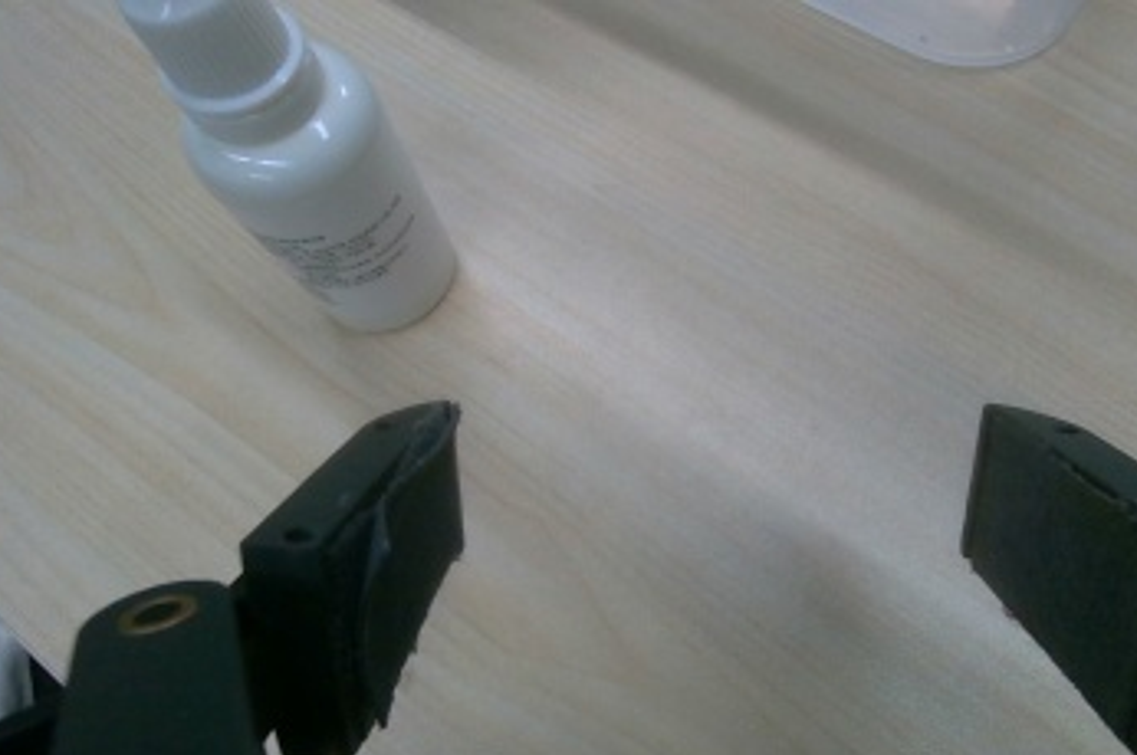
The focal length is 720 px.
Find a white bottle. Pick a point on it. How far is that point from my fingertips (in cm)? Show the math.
Where the fingertips would meet: at (702, 435), depth ≈ 11.2 cm
White bottle: at (290, 146), depth ≈ 10.2 cm
Forward = object depth - fingertip depth = 10.2 - 11.2 = -1.0 cm
Right of the fingertips ≈ -6.0 cm
Down from the fingertips ≈ -4.2 cm
Total distance = sqrt(forward^2 + right^2 + down^2) = sqrt((-1.0)^2 + (-6.0)^2 + (-4.2)^2) = 7.4 cm
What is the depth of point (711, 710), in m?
0.126
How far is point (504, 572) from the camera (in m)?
0.135
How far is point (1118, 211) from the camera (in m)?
0.157
